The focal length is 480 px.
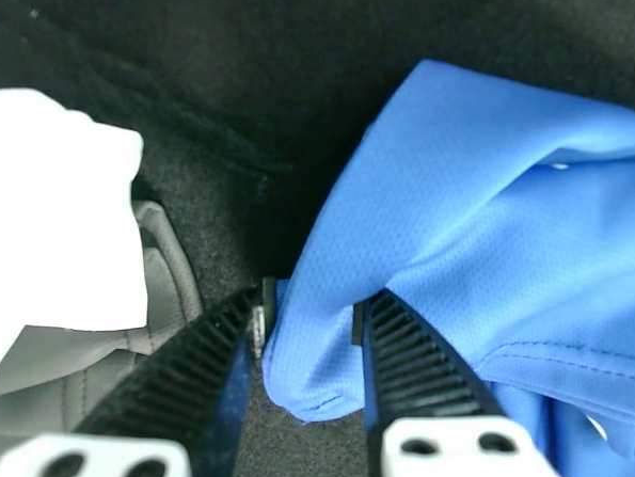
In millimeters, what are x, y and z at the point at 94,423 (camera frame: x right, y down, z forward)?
(-37, 31, 81)

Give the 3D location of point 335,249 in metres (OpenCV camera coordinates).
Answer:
(0.005, 0.003, 0.123)

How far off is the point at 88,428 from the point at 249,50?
0.369 ft

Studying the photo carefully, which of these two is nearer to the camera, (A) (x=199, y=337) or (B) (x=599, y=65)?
(A) (x=199, y=337)

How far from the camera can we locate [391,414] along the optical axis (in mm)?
87

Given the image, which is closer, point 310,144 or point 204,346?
point 204,346

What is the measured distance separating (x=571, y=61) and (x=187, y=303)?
149 mm

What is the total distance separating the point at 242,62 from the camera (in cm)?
14.9

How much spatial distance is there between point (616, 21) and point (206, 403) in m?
0.157

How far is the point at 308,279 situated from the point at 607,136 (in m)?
0.092

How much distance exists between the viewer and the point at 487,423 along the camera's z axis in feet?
0.268

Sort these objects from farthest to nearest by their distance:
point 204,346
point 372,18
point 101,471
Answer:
point 372,18, point 204,346, point 101,471

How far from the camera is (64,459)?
0.073 m

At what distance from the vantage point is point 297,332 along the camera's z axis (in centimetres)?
12.8

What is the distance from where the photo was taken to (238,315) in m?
0.117

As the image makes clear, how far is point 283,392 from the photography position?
0.446ft

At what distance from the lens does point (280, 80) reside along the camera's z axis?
151 millimetres

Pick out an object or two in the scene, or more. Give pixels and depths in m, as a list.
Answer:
- blue shirt (497, 224): 0.140 m
